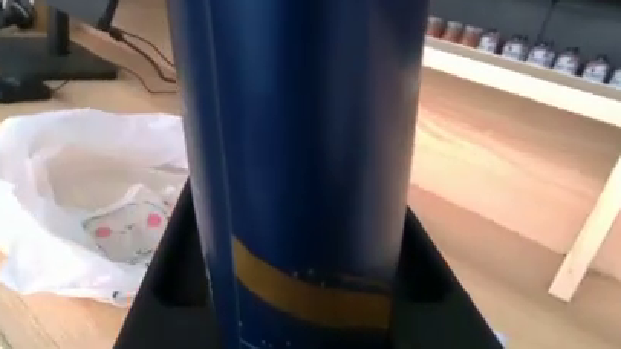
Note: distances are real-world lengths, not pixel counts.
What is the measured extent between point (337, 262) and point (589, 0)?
2120 millimetres

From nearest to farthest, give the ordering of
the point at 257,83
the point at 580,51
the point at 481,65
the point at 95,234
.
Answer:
1. the point at 257,83
2. the point at 95,234
3. the point at 481,65
4. the point at 580,51

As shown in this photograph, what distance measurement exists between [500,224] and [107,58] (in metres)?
0.68

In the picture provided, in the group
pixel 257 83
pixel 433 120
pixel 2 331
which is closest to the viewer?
pixel 257 83

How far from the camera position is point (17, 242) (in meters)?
0.25

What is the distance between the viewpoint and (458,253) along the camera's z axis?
505 millimetres

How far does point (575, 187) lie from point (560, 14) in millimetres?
1632

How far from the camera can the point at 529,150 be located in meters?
0.55

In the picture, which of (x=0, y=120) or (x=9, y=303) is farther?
(x=0, y=120)

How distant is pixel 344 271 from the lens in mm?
63

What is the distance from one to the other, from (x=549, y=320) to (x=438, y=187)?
0.22 meters

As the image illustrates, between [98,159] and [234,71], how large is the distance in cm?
43.8

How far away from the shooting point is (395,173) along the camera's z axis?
62 millimetres

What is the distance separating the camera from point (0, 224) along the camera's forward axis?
25.7cm

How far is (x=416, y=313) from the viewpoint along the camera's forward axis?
0.08m

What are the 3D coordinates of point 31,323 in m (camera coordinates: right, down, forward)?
(-0.169, 0.091, 0.281)

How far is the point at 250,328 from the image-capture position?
66mm

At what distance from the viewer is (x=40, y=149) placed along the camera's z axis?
378 millimetres

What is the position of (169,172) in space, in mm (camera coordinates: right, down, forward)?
(-144, -2, 490)

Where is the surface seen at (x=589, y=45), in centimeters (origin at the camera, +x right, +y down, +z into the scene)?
(97.8, -45.8, 188.7)

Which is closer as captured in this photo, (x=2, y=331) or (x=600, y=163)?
(x=2, y=331)

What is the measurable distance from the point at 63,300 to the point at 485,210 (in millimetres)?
460

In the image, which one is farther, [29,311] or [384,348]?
[29,311]
